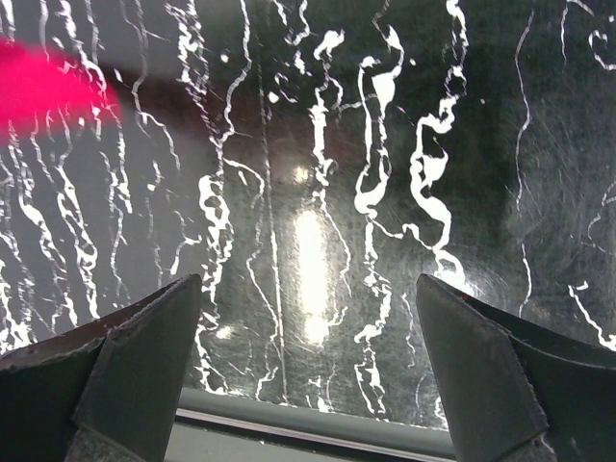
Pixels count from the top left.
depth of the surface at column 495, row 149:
23.4 centimeters.
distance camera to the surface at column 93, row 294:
37.8 centimeters.
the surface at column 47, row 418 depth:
6.4 centimeters.
